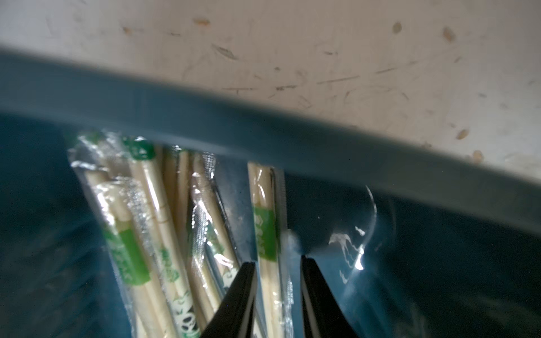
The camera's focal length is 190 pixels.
distance from the spot at pixel (x=66, y=278) to the spot at pixel (x=485, y=133)? (in cm) Round it.
20 centimetres

Estimate depth: the spot at pixel (x=172, y=78). (in cm) Round it.
8 centimetres

From this vantage point, how far off is the spot at pixel (x=74, y=258)? (in cm) Round it.
9 centimetres

distance from camera to the spot at pixel (x=164, y=259)? (in cm) Round it.
8 centimetres

The spot at pixel (x=66, y=278) is how far from the camera? (in cm) Round it.
9 centimetres

Along the viewing direction, how far away is the spot at pixel (x=211, y=19)? (in cm) Round it.
7 centimetres

